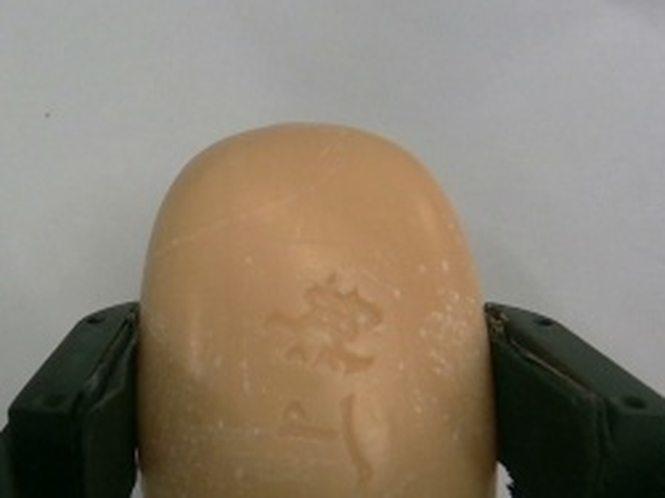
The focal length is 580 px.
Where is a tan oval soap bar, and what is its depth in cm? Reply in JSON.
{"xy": [316, 430], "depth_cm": 7.5}
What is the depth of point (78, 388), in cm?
7.3
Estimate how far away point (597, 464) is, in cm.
6.8
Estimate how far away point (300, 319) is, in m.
0.079
